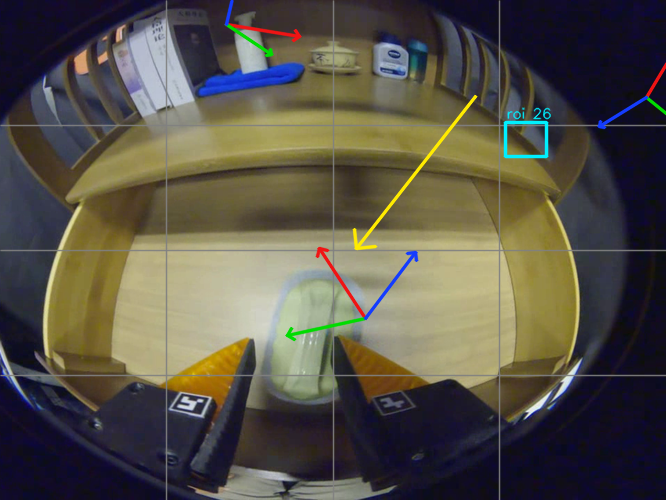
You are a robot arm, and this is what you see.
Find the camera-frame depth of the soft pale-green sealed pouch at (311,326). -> 16.8cm
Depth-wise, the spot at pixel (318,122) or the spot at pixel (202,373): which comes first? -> The spot at pixel (202,373)
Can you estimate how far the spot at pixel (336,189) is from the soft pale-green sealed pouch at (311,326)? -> 18.1cm
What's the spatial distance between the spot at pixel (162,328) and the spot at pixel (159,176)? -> 16.7cm
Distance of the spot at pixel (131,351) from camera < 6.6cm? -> No
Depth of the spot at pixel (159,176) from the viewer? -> 11.0cm
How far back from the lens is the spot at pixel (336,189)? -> 26.3cm
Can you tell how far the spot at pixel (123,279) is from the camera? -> 17.8cm
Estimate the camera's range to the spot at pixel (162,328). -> 16.0cm
